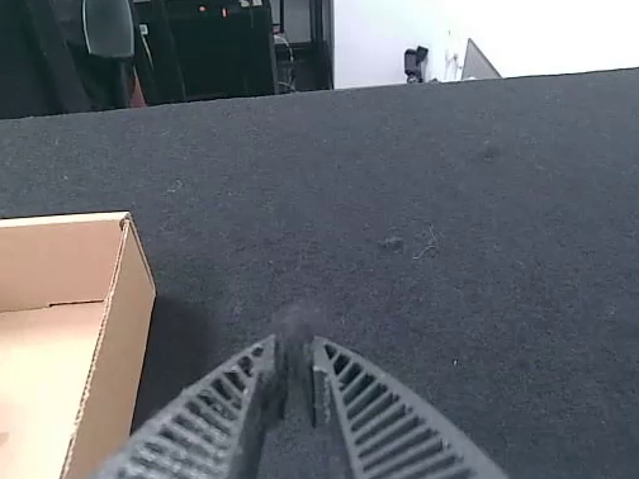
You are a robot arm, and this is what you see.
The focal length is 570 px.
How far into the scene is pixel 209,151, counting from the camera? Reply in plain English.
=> In this image, the depth of pixel 209,151 is roughly 365 millimetres.
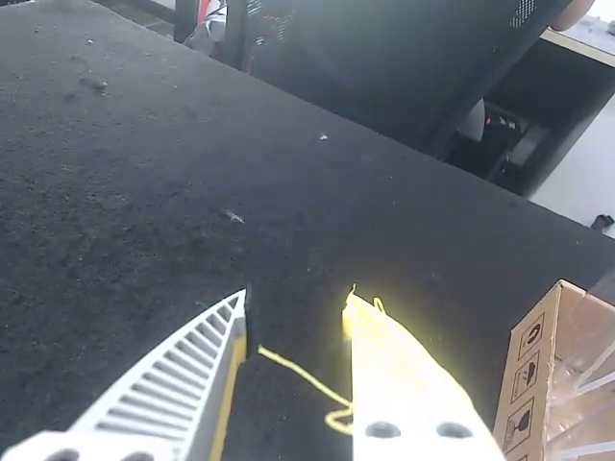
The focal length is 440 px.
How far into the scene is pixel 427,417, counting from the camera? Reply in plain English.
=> In this image, the depth of pixel 427,417 is roughly 84 millimetres.
